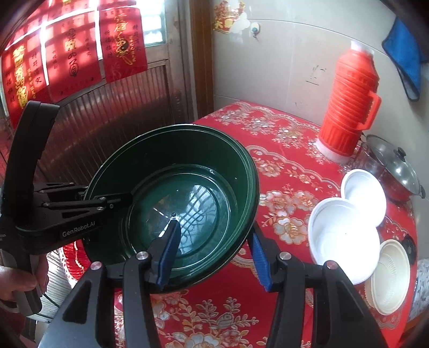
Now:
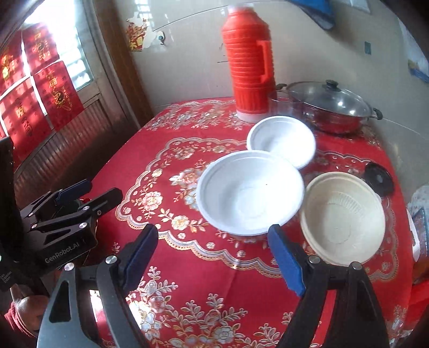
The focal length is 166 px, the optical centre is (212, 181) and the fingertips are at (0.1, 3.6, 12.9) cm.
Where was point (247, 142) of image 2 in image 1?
[342, 188]
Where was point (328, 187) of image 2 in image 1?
[385, 250]
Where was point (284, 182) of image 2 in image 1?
[363, 239]
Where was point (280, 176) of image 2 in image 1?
[364, 232]
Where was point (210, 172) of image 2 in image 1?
[317, 211]
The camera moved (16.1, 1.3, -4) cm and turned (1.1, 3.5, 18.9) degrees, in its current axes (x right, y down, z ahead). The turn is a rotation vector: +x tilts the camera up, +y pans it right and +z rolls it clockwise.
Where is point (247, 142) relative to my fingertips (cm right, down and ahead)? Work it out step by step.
Same point in image 1: (342, 188)
Lens distortion: too large to triangulate
Estimated depth: about 30.4 cm
Right of the camera: about 6.6 cm
Down from the camera: about -7.5 cm
Offset = (right, down, depth) - fingertips = (6.6, -7.5, 30.4) - (0.1, 3.6, 12.9) = (6.5, -11.1, 17.5) cm
Is that point where the fingertips would close? no
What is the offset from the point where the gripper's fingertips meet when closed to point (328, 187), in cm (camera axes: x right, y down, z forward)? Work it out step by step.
Same point in image 1: (385, 250)
Lens distortion: too large to triangulate
Estimated depth: about 21.4 cm
Right of the camera: about 18.2 cm
Down from the camera: about 1.0 cm
Offset = (right, down, depth) - fingertips = (18.2, 1.0, 21.4) - (0.1, 3.6, 12.9) = (18.1, -2.6, 8.5) cm
Is that point where the fingertips would close? no
